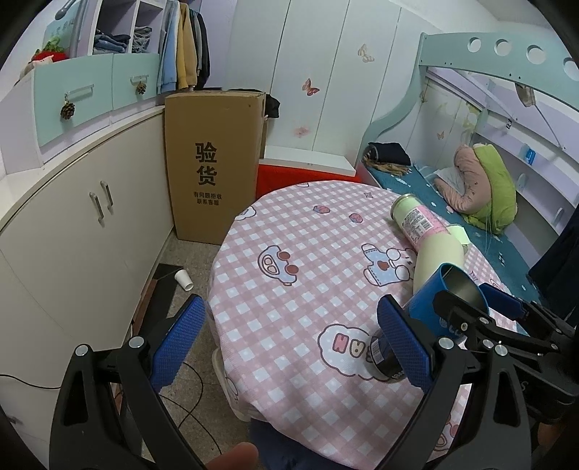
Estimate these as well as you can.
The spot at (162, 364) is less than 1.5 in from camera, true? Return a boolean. False
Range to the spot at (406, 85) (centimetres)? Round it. Close to 131 cm.
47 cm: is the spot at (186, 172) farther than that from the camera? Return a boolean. True
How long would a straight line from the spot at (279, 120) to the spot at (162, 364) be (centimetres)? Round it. Looks like 173 cm.
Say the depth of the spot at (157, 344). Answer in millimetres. Its depth is about 68 mm.
